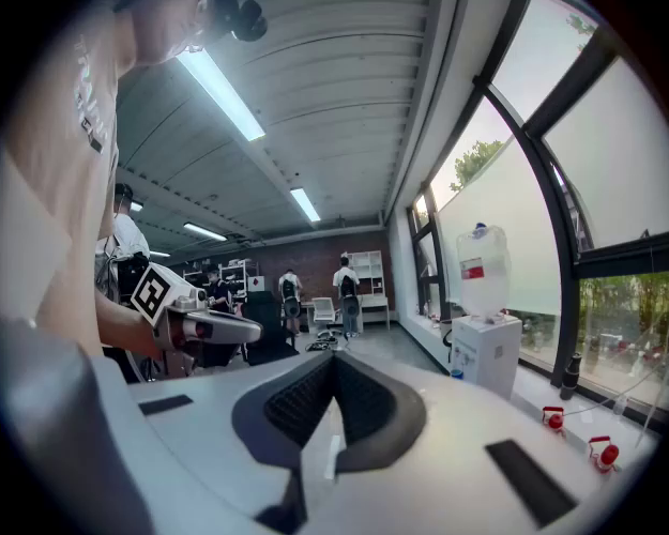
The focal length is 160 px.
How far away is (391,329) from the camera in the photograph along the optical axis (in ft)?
11.41

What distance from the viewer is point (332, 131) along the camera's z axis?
1610mm

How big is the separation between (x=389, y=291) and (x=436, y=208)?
241.4cm

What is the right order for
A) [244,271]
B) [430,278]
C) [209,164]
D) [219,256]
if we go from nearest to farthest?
[209,164], [430,278], [244,271], [219,256]

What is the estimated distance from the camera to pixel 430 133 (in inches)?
51.19

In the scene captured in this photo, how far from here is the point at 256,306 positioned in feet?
6.17

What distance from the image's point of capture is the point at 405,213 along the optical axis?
3173 millimetres

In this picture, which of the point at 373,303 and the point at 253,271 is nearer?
the point at 373,303

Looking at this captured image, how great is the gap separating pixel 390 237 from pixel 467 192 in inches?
101.22

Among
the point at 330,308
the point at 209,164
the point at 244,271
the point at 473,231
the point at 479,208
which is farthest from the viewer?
the point at 244,271

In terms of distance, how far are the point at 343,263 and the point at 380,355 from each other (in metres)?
2.02

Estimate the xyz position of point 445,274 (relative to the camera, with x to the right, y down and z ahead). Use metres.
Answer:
(1.553, 0.091, 1.990)

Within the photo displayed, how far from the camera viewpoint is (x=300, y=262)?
175.96 inches

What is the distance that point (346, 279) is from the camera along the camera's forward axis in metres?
3.27

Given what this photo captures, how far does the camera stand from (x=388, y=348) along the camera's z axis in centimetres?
247.0

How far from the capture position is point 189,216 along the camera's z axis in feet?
9.46

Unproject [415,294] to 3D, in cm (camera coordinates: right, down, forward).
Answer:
(160.9, 53.6, 296.7)

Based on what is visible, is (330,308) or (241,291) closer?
(330,308)

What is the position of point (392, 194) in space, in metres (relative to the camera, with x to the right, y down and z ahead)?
(1.077, -1.379, 2.789)

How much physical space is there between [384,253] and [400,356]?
104.89 inches

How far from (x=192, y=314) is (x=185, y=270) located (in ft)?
21.92

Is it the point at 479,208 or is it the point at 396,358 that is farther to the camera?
the point at 396,358

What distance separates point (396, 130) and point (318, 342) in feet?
11.01
